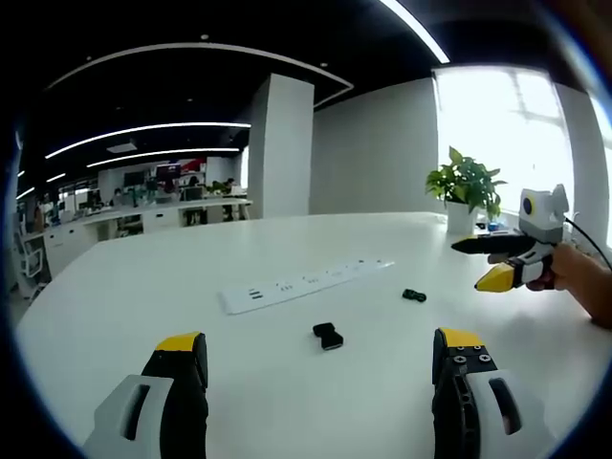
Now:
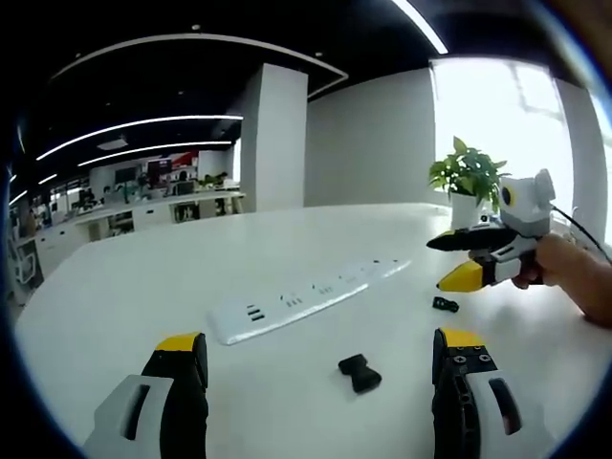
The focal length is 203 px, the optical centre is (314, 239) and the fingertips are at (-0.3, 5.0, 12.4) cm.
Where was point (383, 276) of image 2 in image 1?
[366, 273]
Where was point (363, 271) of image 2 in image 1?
[348, 268]
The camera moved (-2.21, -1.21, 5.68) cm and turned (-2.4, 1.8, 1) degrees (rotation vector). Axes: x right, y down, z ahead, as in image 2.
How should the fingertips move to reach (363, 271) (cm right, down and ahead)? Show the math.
In image 1: (348, 268)
Lens distortion: too large to triangulate
Depth by eye ≈ 27.9 cm
Right of the camera ≈ 6.9 cm
Down from the camera ≈ 4.4 cm
Offset = (right, down, depth) − fingertips = (6.9, 4.4, 27.9) − (-0.3, 5.0, 12.4) = (7.2, -0.6, 15.5) cm
Between the fingers? no
